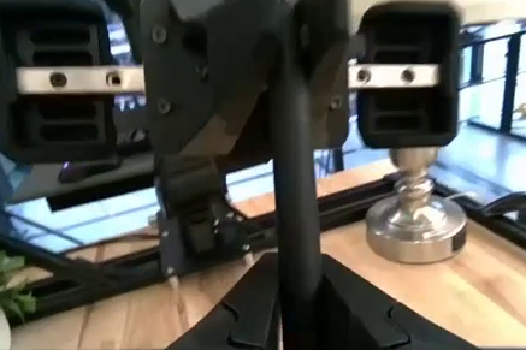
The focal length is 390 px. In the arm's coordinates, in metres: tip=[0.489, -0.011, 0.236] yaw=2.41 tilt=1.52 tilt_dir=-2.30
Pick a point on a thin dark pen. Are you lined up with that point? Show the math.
Thin dark pen: at (299, 166)
Going straight down, the gripper lands at: (301, 271)
Gap right in the image ≈ 0.003 m
Gap up in the image ≈ -0.005 m (measured in the arm's xy plane; from this camera angle, the point appears above the landing spot)
Image right, in the arm's axes = (cos(yaw), sin(yaw)) = (cos(2.41), sin(2.41)) = (-0.744, 0.668)
Image up, in the arm's axes = (-sin(yaw), cos(yaw)) = (-0.668, -0.744)
Move = gap right × image right + gap up × image up = 0.003 × (-0.744, 0.668) + (-0.005) × (-0.668, -0.744) = (0.001, 0.006) m
Target = tip + move = (0.489, -0.011) + (0.001, 0.006) = (0.490, -0.005) m
Length of the move = √(0.001² + 0.006²) = 0.006 m
Lined up (within 0.02 m)? 0.006 < 0.02, so yes
